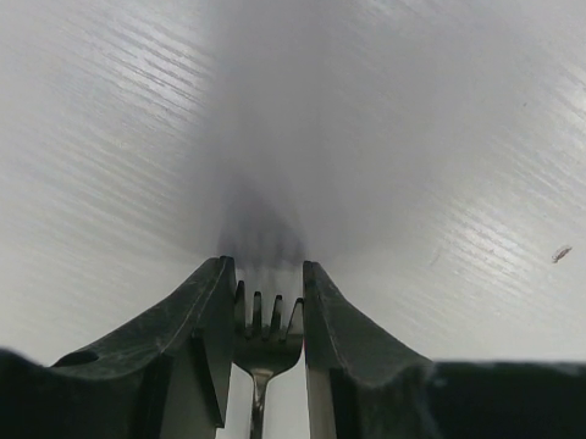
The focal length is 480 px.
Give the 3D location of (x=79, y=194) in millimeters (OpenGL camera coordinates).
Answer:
(-63, 7, -140)

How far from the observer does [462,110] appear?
0.12 meters

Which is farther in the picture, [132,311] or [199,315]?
[132,311]

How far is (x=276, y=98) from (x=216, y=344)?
62 millimetres

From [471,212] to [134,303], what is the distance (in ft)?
0.38

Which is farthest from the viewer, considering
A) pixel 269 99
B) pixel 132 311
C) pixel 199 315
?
pixel 132 311

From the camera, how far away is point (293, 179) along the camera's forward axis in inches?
5.36

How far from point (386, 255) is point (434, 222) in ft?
0.06

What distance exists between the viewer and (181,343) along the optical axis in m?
0.08

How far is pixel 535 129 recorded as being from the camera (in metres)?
0.13

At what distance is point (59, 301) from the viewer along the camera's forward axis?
0.17 metres

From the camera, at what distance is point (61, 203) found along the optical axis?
0.14m

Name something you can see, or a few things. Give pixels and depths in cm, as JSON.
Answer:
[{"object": "dark metal fork", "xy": [260, 351], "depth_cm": 16.2}]

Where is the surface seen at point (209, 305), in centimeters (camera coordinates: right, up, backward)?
(-1.8, -1.8, -10.2)

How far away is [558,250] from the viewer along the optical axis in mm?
150

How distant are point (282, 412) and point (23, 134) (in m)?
0.15

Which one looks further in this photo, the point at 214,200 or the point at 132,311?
the point at 132,311

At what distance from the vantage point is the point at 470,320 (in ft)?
0.55
